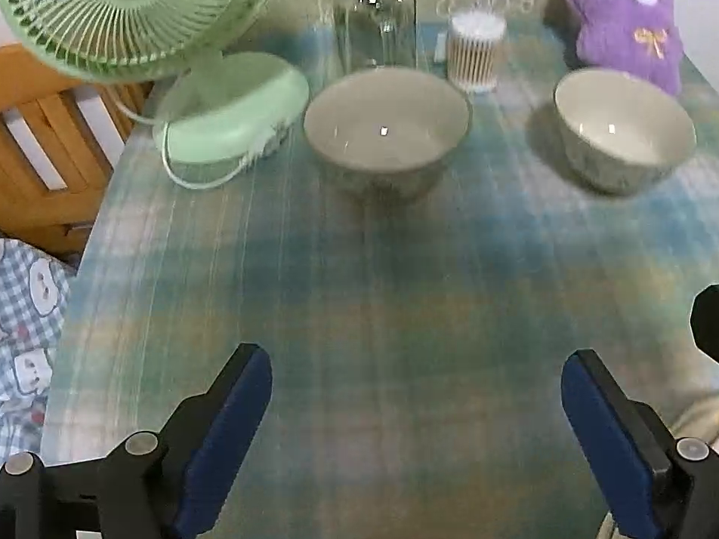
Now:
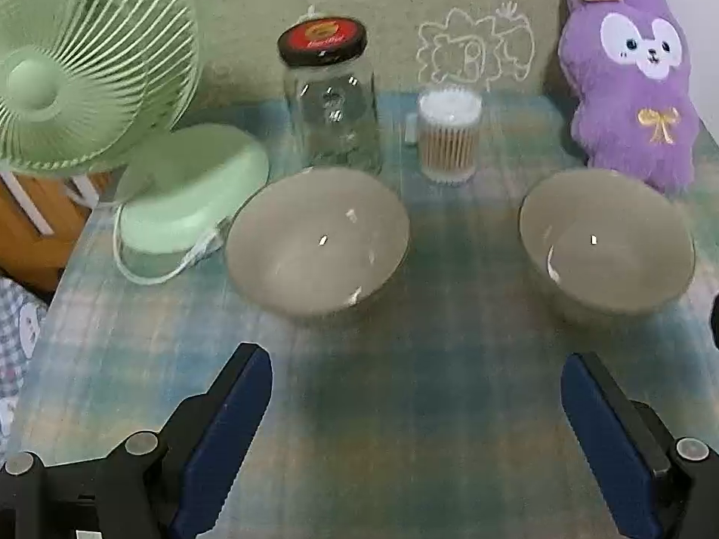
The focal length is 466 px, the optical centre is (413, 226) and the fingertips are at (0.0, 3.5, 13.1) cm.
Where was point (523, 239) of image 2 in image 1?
[561, 115]
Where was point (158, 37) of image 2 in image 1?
out of view
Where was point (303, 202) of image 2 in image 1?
[366, 97]
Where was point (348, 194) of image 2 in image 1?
[405, 90]
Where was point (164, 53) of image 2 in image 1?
out of view
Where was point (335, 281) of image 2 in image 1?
[407, 151]
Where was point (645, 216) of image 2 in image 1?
[654, 106]
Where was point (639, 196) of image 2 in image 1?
[647, 91]
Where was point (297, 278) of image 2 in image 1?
[370, 151]
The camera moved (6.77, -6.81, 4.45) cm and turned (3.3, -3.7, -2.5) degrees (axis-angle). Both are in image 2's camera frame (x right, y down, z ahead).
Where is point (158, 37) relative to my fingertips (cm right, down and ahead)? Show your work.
Same point in image 1: out of view, so can't triangulate
Depth ~ 22.5 cm
Right of the camera ~ -14.9 cm
Down from the camera ~ -11.0 cm
From the fingertips = (right, down, depth) - fingertips = (-14.9, -11.0, 22.5) - (0.0, 3.5, 13.1) = (-14.9, -14.5, 9.4) cm
If I closed now, would that point be between the fingertips? no
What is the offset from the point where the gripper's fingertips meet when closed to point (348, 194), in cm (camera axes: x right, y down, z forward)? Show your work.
Same point in image 1: (405, 90)
Lens distortion: small
Corrected for the turn = (405, 90) rotated by (-3.3, 3.7, 2.5) degrees = (440, 119)
Shift in x = 440 - 348 = 92 px
Pixels from centre = 440 - 413 = 27 px
Depth = (focal length * move right - pixels from centre * move ahead) / shift = (466 * 6.77 - 27 * 4.45) / 92 = (3154.82 - 120.15) / 92 = 3034.67 / 92 = 33.0 cm
Right of the camera = (x - centre x) * depth / focal length = (348 - 413) * 33.0 / 466 = -4.6 cm
Down from the camera = (y - centre y) * depth / focal length = (194 - 226) * 33.0 / 466 = -2.3 cm
From the fingertips = (right, down, depth) - fingertips = (-4.6, -2.3, 33.0) - (0.0, 3.5, 13.1) = (-4.6, -5.8, 19.9) cm
If I closed now, would that point be between the fingertips? no
